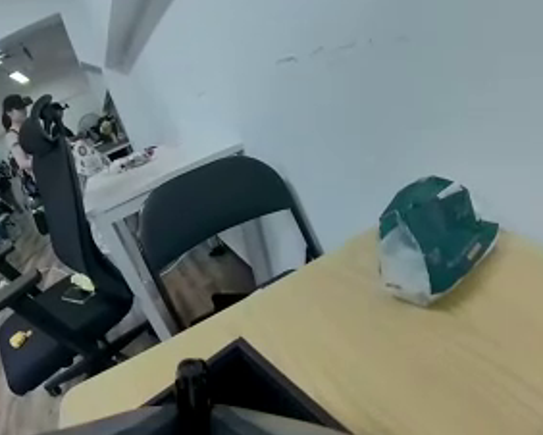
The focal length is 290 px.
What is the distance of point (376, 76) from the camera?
1.592ft

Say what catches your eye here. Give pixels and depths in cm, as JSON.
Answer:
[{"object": "black marker", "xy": [191, 414], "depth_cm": 9.2}]

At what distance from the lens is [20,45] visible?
343.2 centimetres

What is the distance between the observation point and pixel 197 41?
96.9 cm

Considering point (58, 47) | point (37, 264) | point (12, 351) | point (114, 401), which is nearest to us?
point (114, 401)

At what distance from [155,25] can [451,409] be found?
1.650m

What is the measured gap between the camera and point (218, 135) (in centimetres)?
120.3

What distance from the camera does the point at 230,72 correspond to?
2.910 feet

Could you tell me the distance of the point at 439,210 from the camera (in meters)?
0.327

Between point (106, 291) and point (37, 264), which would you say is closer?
point (106, 291)

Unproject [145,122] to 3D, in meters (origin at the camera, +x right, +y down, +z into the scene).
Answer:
(-1.139, -0.934, 2.542)

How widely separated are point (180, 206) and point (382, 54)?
1.854ft

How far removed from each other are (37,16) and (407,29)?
3.138m

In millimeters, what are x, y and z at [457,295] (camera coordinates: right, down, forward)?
(210, 79, 307)

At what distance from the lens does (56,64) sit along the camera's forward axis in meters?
3.975

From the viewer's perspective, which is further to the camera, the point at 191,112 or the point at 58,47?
the point at 58,47

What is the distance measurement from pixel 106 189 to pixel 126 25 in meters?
1.127

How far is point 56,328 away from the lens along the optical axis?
2.243 feet
